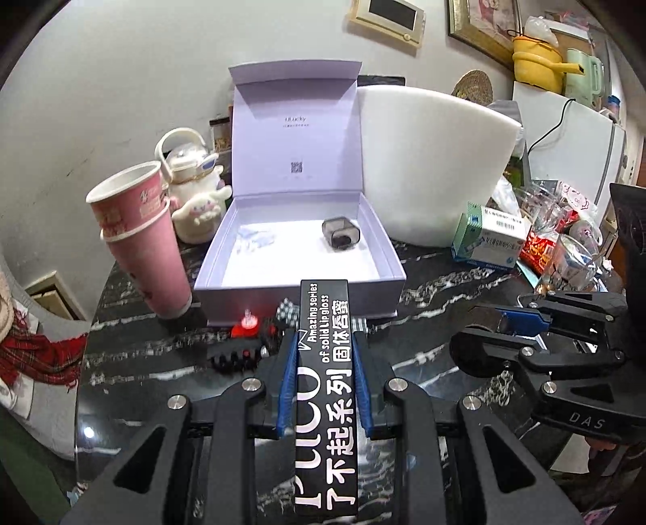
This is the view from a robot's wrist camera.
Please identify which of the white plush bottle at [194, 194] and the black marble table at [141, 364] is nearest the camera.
the black marble table
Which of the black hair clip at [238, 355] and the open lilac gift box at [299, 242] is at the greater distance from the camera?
the open lilac gift box
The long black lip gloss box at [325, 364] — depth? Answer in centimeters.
~10.4 cm
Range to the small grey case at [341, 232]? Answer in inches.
~14.0 in
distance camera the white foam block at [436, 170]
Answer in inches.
~12.2 in
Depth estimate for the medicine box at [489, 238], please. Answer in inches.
~12.5 in
